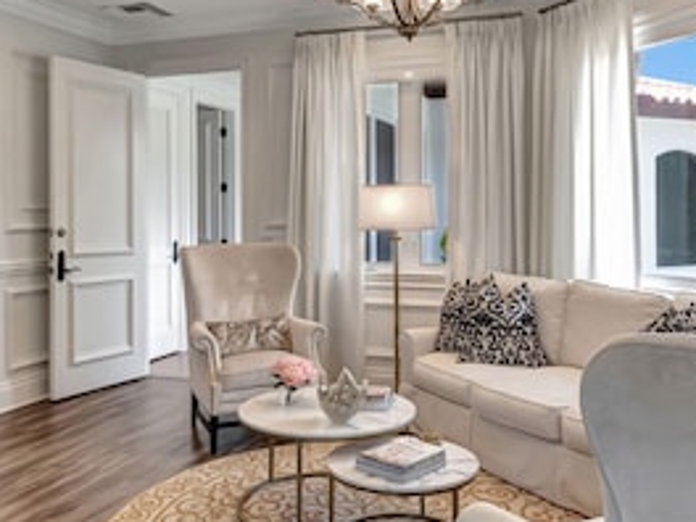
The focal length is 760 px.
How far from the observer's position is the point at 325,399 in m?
2.95

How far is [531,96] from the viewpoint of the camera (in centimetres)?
470

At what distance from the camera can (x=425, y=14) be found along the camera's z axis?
320cm

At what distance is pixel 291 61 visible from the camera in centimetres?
531

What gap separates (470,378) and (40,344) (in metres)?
2.99

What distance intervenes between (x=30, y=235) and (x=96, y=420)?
4.45 ft

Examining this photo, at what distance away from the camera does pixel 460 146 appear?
15.7 ft

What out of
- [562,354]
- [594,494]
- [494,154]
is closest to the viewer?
[594,494]

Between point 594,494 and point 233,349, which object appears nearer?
point 594,494

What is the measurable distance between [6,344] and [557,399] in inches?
135

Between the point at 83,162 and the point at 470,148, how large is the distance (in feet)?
8.43

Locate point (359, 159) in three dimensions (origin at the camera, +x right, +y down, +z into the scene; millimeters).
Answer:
(76, -680, 5020)

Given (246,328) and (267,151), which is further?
(267,151)

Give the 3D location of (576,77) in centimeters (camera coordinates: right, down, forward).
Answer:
(131, -106, 435)

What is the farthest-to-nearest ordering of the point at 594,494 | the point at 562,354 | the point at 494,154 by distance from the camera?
the point at 494,154
the point at 562,354
the point at 594,494

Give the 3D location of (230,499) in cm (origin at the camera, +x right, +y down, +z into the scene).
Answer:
(-51, 103, 335)

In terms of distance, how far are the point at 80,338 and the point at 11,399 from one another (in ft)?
1.86

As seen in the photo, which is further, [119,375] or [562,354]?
[119,375]

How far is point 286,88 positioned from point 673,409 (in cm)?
447

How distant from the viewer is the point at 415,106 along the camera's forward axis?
5.09 metres

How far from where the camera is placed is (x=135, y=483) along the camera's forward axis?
3540 mm

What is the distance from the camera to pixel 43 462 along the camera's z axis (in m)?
3.81

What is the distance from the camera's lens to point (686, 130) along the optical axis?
4.08 metres
